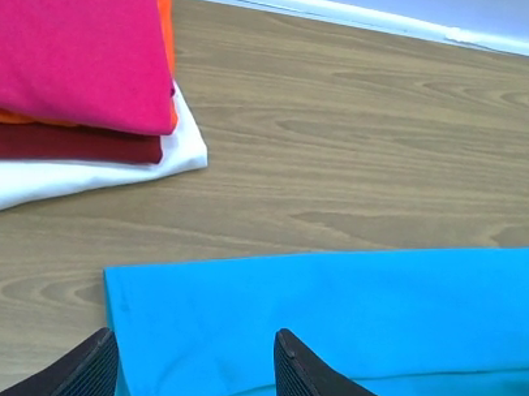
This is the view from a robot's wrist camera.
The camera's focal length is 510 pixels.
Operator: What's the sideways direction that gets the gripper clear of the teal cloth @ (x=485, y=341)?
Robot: left
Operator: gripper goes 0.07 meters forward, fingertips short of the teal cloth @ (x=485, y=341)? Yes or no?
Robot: Yes.
